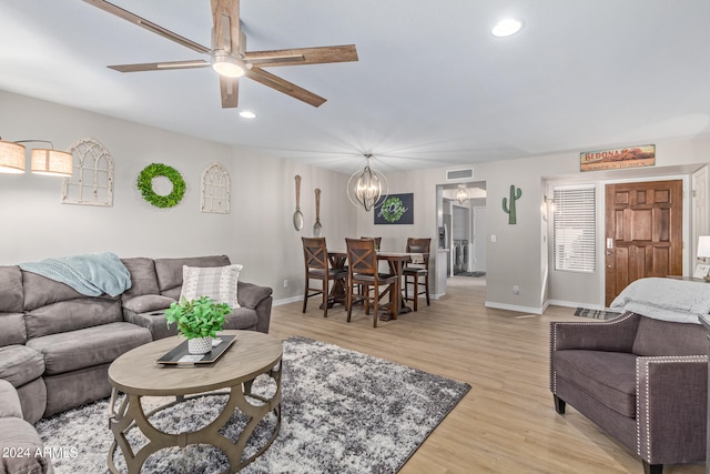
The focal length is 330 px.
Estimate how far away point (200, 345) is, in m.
1.859
